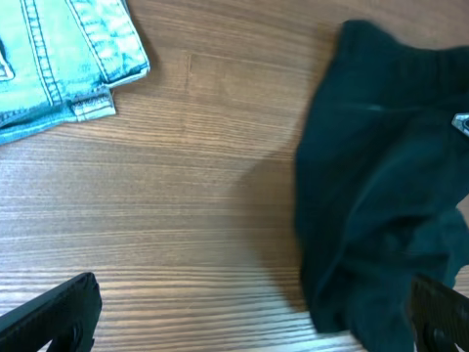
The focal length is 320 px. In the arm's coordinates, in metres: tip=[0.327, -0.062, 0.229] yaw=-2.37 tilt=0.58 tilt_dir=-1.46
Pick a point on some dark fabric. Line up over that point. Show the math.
Dark fabric: pixel (390, 166)
Going straight down, the gripper lands at: (164, 208)
Gap right in the picture ≈ 0.277 m
Gap up in the picture ≈ 0.046 m
Picture right, in the arm's axes = (cos(yaw), sin(yaw)) = (cos(-2.37), sin(-2.37)) = (-0.717, -0.697)
Picture up, in the arm's axes = (-sin(yaw), cos(yaw)) = (0.697, -0.717)
Move = gap right × picture right + gap up × picture up = 0.277 × (-0.717, -0.697) + 0.046 × (0.697, -0.717) = (-0.167, -0.226) m
Target = tip + move = (0.327, -0.062) + (-0.167, -0.226) = (0.160, -0.288) m
Length of the move = √((-0.167)² + (-0.226)²) = 0.281 m
Lined up before the move (within 0.02 m)? 0.281 ≥ 0.02, so no
